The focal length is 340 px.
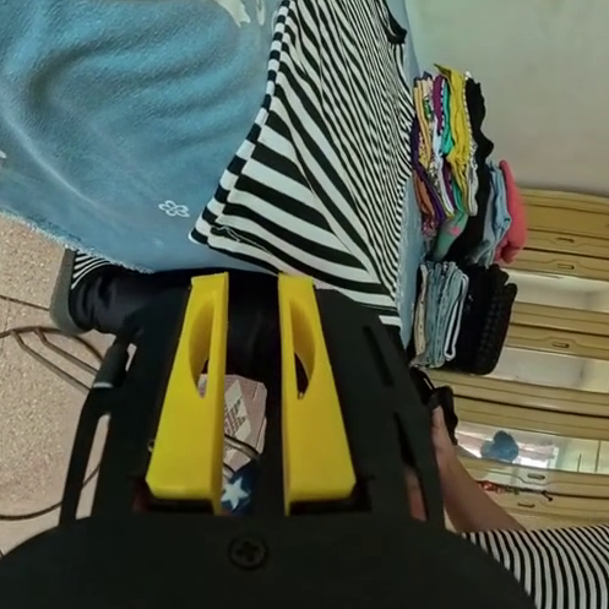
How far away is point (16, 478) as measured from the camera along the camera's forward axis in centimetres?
55.0

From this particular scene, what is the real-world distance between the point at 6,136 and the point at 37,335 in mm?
574

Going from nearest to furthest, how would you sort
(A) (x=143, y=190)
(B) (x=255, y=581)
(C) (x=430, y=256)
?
(B) (x=255, y=581) → (A) (x=143, y=190) → (C) (x=430, y=256)

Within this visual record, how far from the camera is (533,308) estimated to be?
5.358 ft

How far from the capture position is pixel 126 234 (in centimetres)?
32.4

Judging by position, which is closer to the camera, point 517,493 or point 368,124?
point 368,124

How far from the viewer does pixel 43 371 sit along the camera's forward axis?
60.8cm

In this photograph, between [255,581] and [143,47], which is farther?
[143,47]

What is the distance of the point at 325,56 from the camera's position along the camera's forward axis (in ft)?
1.00

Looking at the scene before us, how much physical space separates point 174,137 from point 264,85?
0.224ft

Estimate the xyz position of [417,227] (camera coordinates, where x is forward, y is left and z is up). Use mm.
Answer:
(1229, -420, 278)

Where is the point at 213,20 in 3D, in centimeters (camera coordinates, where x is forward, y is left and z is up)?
(13.9, 4.2, 15.0)

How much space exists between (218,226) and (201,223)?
0.01m

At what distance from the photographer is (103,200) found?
247mm

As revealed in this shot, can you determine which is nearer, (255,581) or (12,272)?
(255,581)

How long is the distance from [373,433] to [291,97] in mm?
225

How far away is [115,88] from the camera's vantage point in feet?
0.44

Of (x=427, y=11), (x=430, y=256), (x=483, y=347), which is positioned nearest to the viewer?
(x=427, y=11)

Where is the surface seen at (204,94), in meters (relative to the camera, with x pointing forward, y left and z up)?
(0.158, 0.050, 0.112)

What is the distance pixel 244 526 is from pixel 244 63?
0.21 meters

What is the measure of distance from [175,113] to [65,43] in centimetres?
7.0

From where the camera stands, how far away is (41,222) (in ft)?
1.02

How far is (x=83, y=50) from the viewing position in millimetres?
105
